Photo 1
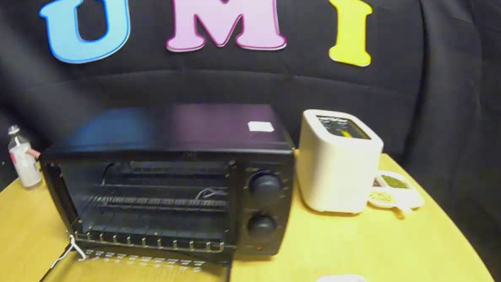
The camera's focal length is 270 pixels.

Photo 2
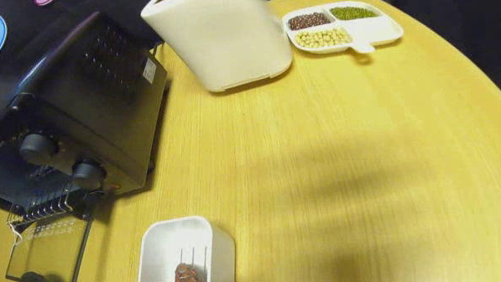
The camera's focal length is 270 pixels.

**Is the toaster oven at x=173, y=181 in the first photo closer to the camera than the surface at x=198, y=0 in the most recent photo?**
No

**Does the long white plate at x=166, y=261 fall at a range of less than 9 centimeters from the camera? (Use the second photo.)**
No

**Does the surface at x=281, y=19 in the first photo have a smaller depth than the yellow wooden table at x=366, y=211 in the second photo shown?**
No

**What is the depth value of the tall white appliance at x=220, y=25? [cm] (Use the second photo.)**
Roughly 25.1 centimeters

